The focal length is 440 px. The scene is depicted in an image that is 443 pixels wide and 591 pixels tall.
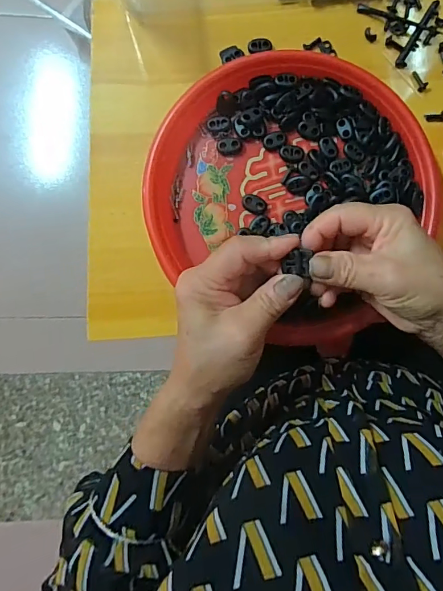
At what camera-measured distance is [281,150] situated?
357mm

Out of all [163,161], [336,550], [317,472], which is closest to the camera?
[336,550]

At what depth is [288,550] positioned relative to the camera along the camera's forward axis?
244 millimetres

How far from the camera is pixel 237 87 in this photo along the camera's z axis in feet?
1.143

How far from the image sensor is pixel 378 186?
342 millimetres

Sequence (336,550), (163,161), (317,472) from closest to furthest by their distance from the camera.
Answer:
1. (336,550)
2. (317,472)
3. (163,161)

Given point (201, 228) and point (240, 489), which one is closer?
point (240, 489)

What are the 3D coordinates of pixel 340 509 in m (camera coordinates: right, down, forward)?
(0.066, 0.108, 0.253)

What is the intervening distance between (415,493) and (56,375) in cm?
79.3

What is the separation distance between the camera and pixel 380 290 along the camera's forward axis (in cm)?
26.1

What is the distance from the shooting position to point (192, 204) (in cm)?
37.2

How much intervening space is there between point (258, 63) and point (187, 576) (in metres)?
0.339

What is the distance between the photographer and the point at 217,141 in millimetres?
363

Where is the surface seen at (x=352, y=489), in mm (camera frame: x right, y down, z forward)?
(74, 101, 257)

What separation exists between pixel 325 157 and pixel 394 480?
24.1 cm

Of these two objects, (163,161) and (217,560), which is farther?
(163,161)

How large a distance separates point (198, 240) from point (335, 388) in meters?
0.163

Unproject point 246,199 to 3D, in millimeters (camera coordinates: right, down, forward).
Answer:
(22, -84, 362)

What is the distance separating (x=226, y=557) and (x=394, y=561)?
3.21 inches

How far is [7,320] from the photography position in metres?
0.955

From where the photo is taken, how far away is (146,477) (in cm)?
32.2

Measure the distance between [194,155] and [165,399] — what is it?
7.60 inches

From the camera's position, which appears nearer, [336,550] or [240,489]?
[336,550]
